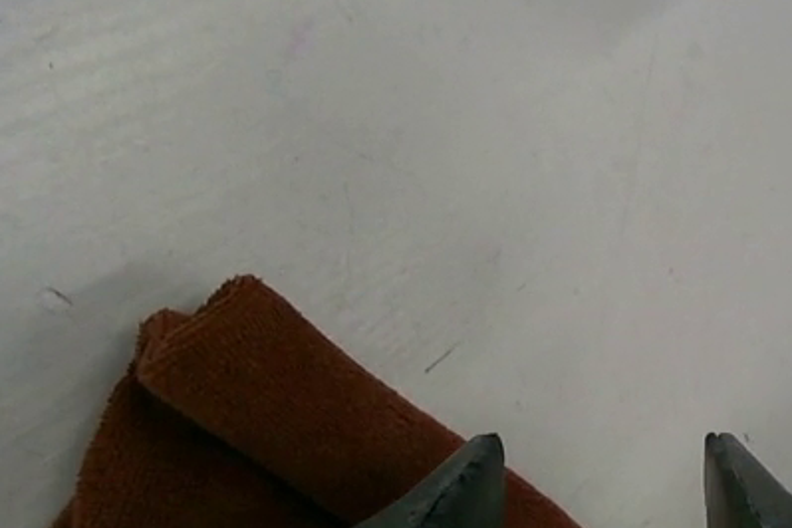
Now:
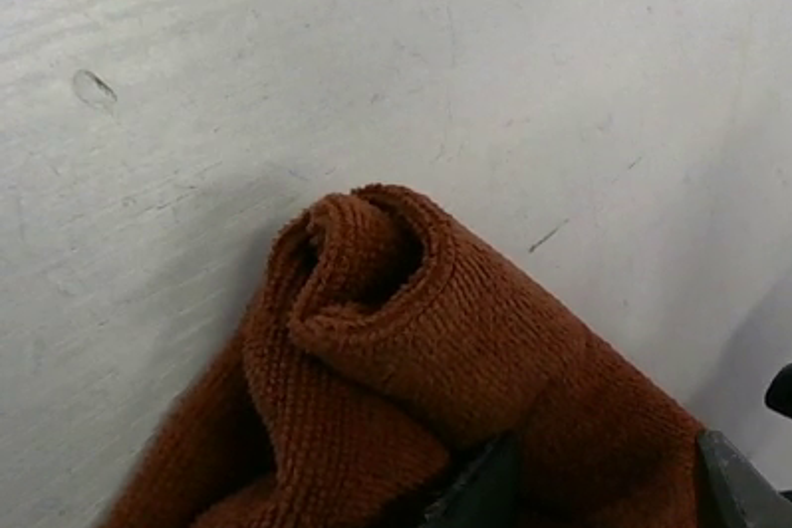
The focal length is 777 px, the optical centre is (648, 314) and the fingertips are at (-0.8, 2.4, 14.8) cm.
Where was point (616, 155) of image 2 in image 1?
[505, 282]
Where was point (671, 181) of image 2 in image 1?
[561, 296]
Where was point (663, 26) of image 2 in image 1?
[549, 166]
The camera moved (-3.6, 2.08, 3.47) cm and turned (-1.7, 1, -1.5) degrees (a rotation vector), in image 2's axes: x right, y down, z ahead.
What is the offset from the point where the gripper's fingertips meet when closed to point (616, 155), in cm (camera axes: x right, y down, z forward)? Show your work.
Match in image 1: (505, 282)
Lens distortion: small
Corrected for the turn = (505, 282) rotated by (1.7, -1, 1.5) degrees = (492, 255)
Shift in x = 492 - 616 = -124 px
Pixels from centre = 492 - 648 = -156 px
Depth = (focal length · move right - pixels from centre · move ahead) / shift = (777 · (-3.6) - (-156) · 3.47) / (-124) = (-2797.2 - (-541.32)) / (-124) = -2255.88 / (-124) = 18.2 cm
Right of the camera = (x - centre x) · depth / focal length = (616 - 648) · 18.2 / 777 = -0.7 cm
Down from the camera = (y - centre y) · depth / focal length = (155 - 314) · 18.2 / 777 = -3.7 cm
From the fingertips = (right, down, depth) - fingertips = (-0.7, -3.7, 18.2) - (-0.8, 2.4, 14.8) = (0.1, -6.1, 3.4) cm
Between the fingers? no
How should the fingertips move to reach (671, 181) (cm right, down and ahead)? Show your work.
Match in image 1: (561, 296)
Lens distortion: small
Corrected for the turn = (561, 296) rotated by (1.7, -1, 1.5) degrees = (548, 270)
Shift in x = 548 - 671 = -123 px
Pixels from centre = 548 - 648 = -100 px
Depth = (focal length · move right - pixels from centre · move ahead) / shift = (777 · (-3.6) - (-100) · 3.47) / (-123) = (-2797.2 - (-347)) / (-123) = -2450.2 / (-123) = 19.9 cm
Right of the camera = (x - centre x) · depth / focal length = (671 - 648) · 19.9 / 777 = 0.6 cm
Down from the camera = (y - centre y) · depth / focal length = (181 - 314) · 19.9 / 777 = -3.4 cm
From the fingertips = (right, down, depth) - fingertips = (0.6, -3.4, 19.9) - (-0.8, 2.4, 14.8) = (1.4, -5.8, 5.1) cm
Between the fingers? no
